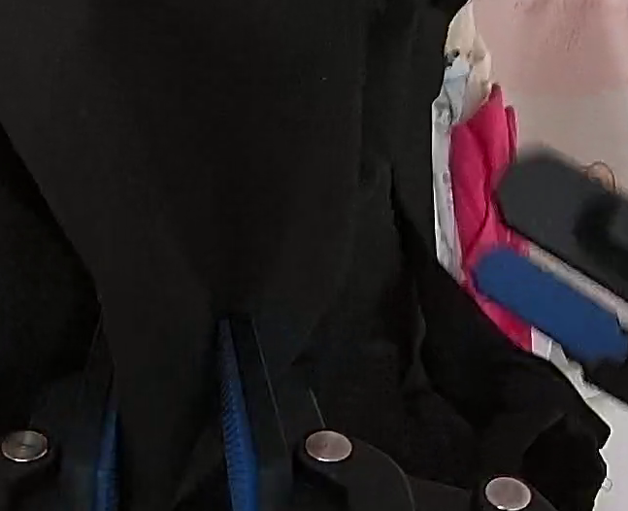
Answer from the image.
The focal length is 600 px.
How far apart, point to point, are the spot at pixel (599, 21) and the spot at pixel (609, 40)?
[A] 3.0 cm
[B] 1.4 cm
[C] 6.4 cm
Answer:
A
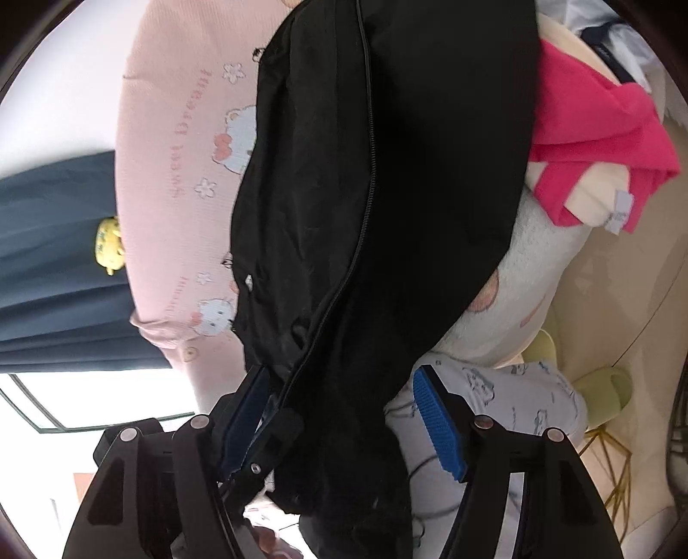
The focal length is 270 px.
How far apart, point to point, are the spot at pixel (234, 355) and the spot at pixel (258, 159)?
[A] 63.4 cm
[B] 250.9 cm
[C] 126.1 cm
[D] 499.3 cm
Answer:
A
